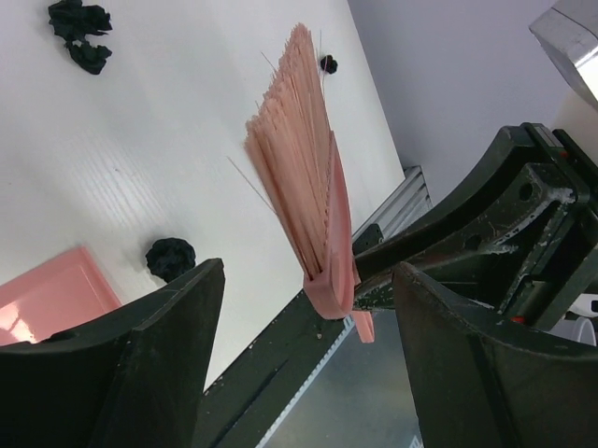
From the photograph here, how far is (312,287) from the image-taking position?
0.443 feet

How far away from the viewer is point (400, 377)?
739 millimetres

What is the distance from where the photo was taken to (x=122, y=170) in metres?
0.373

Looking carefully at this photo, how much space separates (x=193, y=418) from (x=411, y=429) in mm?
794

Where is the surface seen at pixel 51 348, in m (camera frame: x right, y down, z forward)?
(-0.041, 0.020, 0.059)

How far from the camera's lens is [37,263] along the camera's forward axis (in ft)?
1.056

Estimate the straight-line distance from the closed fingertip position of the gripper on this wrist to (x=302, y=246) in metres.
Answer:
0.024

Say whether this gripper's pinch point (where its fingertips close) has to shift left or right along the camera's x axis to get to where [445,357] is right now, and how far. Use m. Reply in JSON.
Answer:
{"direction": "right", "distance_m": 0.035}

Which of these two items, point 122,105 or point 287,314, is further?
point 287,314

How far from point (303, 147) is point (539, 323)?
15.1cm

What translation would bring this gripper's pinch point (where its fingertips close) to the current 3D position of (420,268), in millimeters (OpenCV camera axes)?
(60, 4, 40)

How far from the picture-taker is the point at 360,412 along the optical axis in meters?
0.643

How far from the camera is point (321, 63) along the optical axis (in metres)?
0.587

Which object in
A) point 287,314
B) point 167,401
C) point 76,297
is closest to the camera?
point 167,401

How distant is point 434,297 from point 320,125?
95 mm

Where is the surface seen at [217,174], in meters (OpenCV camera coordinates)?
(-0.107, -0.063, 0.452)

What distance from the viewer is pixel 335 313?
0.149 metres

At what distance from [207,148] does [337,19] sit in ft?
1.185

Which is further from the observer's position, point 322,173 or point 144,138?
point 144,138

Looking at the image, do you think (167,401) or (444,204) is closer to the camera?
(167,401)

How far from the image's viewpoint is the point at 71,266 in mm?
340

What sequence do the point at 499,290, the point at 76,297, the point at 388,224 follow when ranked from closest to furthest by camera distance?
1. the point at 499,290
2. the point at 76,297
3. the point at 388,224

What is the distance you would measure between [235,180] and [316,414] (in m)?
0.382

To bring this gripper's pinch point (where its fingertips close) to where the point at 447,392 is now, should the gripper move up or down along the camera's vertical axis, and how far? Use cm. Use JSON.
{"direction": "down", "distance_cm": 2.3}

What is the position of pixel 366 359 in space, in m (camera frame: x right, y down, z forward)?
(0.114, 0.245, 0.660)

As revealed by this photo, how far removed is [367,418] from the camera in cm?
65.7

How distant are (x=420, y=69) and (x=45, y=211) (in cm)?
64.1
